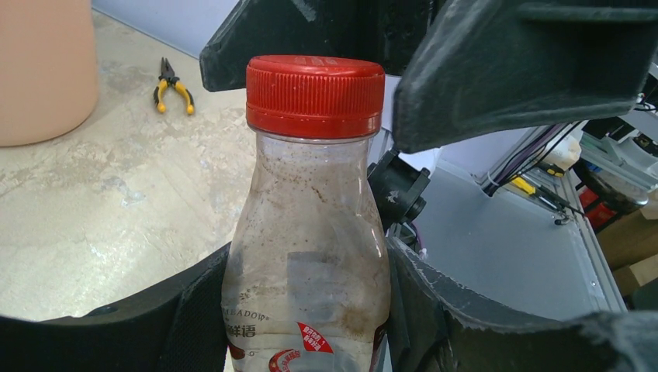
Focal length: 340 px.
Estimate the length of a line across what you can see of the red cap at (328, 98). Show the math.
True size ≈ 3.7 cm
Edges: (247, 94), (383, 101)
Size in pixels = √((383 - 247)² + (101 - 94)²) = 136 px
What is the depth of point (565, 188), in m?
0.873
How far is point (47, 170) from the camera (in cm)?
41.2
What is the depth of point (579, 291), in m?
0.629
